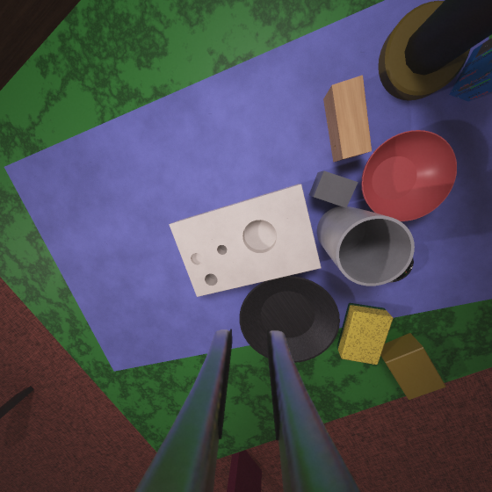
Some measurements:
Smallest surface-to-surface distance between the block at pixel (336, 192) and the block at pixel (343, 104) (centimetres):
1.9 cm
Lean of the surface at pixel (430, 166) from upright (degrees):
44 degrees
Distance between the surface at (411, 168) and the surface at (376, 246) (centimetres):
11.7 cm
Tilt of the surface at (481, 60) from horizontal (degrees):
90 degrees
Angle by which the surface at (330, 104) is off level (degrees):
89 degrees
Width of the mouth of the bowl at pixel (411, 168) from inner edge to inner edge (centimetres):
10.4 cm
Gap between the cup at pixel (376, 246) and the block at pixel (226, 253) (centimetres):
0.9 cm
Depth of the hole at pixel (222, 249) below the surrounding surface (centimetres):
1.9 cm
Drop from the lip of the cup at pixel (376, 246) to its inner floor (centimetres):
11.0 cm
